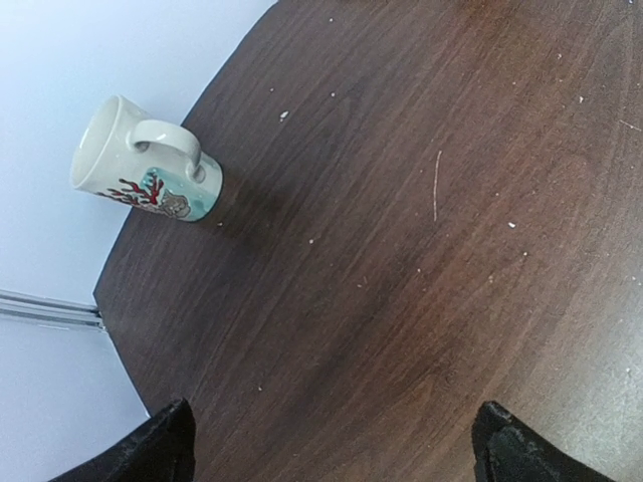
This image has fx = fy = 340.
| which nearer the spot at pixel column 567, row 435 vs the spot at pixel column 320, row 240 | The spot at pixel column 567, row 435. |
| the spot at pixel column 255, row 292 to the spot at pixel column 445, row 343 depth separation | 7.9 centimetres. |
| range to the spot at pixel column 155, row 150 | 24.9 centimetres. |
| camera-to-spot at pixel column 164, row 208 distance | 29.8 centimetres. |
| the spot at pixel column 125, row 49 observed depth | 30.4 centimetres. |
